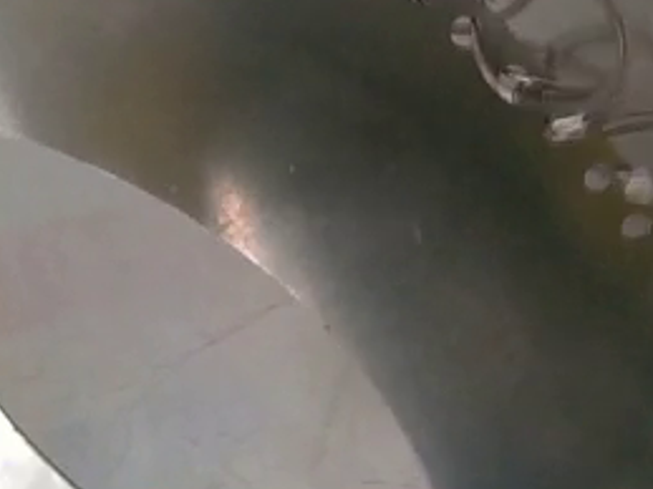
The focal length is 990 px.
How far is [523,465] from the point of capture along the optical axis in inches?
5.10

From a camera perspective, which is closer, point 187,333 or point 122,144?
point 122,144

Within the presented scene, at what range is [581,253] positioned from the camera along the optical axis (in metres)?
0.12

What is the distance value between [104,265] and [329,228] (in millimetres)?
215

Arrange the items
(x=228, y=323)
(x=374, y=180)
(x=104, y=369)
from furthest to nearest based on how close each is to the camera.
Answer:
(x=104, y=369)
(x=228, y=323)
(x=374, y=180)

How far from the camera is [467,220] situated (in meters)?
0.12

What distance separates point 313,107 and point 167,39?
0.065ft

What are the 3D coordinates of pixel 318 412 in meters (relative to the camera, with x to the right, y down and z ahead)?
(-0.002, 0.041, 0.248)

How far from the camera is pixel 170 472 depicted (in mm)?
318

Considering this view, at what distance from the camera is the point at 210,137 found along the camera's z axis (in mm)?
120

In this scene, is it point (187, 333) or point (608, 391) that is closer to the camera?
point (608, 391)

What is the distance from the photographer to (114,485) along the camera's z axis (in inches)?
13.94

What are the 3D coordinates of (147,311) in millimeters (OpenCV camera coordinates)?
(-55, 20, 307)

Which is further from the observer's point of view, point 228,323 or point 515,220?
point 228,323

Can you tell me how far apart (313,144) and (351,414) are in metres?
0.13

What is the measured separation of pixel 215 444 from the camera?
292 mm

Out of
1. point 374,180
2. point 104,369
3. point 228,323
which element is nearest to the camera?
point 374,180

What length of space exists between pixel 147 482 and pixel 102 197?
0.317 ft

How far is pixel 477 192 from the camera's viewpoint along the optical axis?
0.393ft

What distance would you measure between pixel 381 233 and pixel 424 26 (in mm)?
25

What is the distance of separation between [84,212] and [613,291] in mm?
232

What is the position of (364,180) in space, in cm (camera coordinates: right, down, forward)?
(0.5, -0.8, 11.9)

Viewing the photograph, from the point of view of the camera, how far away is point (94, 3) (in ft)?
0.40
